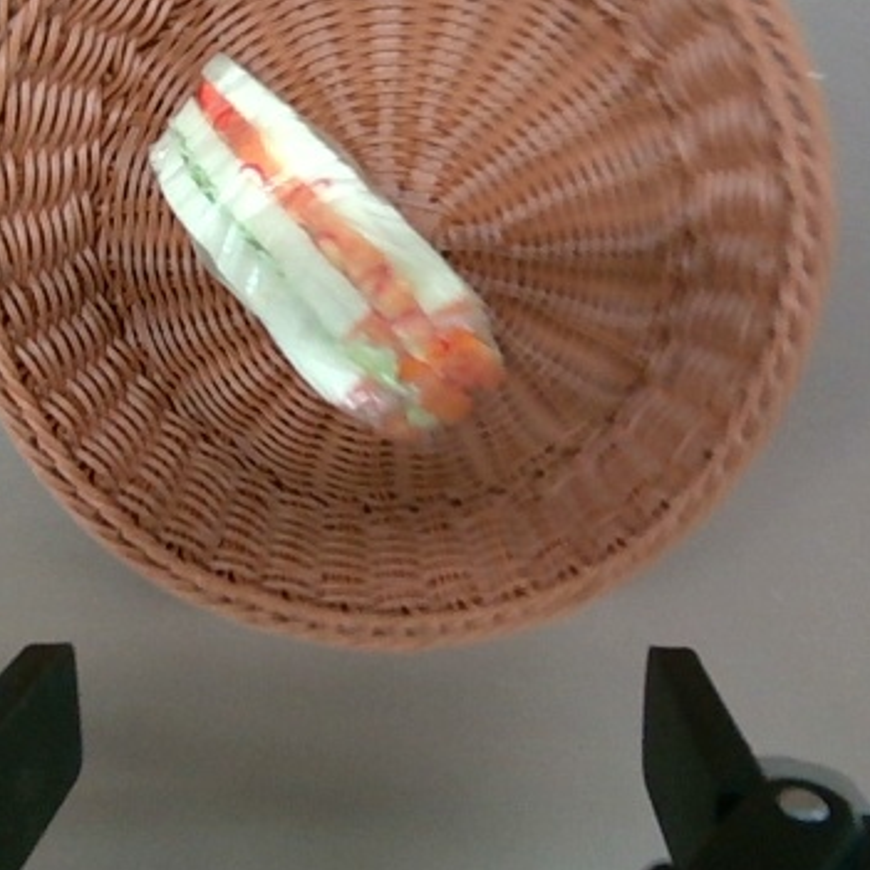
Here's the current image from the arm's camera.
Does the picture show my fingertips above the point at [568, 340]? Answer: No.
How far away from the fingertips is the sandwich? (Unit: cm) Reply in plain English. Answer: Distance from the claw tips to the sandwich is estimated at 12.5 cm.
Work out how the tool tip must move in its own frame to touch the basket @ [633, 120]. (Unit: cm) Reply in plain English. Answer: To land the fingertips on the basket, translate the gripper 8.3 cm right, 10.4 cm up and 20.5 cm forward.
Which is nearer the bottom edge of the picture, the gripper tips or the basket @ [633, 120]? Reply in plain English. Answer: The gripper tips are nearer the bottom of the picture than the basket @ [633, 120].
